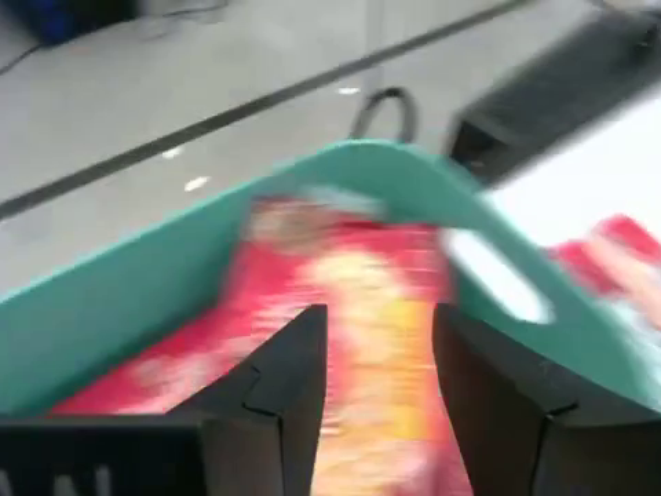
Does the spot at 277,368 or the spot at 263,64 sit farther from the camera? Use a full sentence.
Between the spot at 277,368 and the spot at 263,64, the more distant from the lens is the spot at 263,64.

hey which is further back, the spot at 44,86 or the spot at 76,438
Use a full sentence.
Between the spot at 44,86 and the spot at 76,438, the greater distance from the camera belongs to the spot at 44,86.

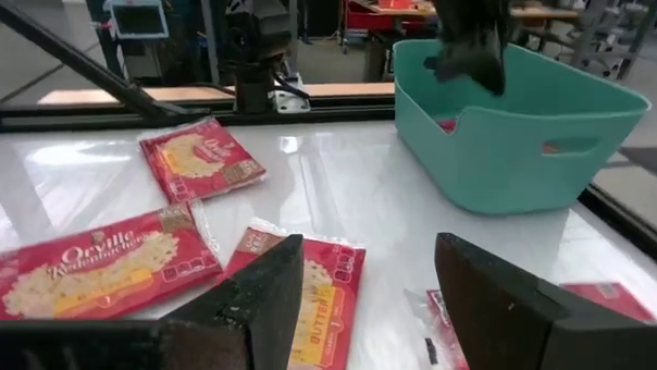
Does the spot at 430,230 or the spot at 61,133 sit farther from the camera? Use a full sentence.
Between the spot at 430,230 and the spot at 61,133, the more distant from the lens is the spot at 61,133.

hey which is further back, the spot at 24,33 or the spot at 118,296
Use a full sentence.
Between the spot at 24,33 and the spot at 118,296, the greater distance from the camera belongs to the spot at 24,33.

